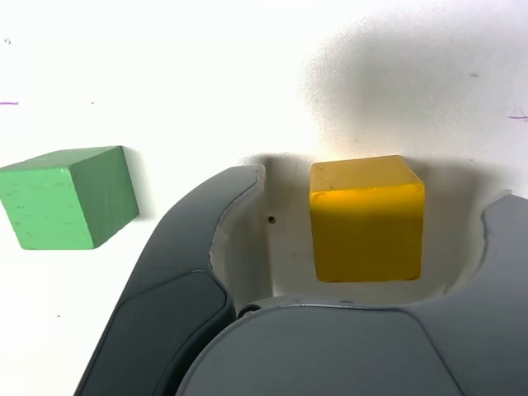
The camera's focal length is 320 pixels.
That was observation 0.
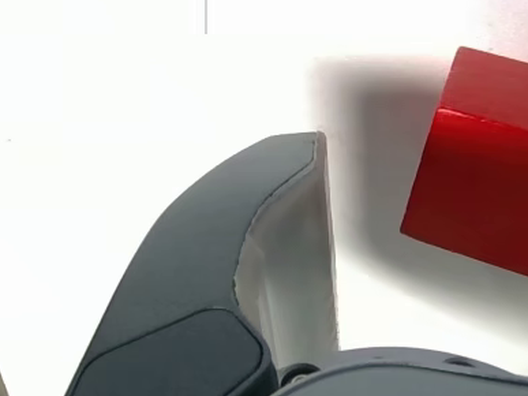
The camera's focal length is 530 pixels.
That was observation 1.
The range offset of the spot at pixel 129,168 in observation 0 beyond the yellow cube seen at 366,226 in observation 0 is 5.5 cm.
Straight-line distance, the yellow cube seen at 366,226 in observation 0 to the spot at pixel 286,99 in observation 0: 6.8 cm.
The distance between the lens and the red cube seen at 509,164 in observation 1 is 11.6 cm.
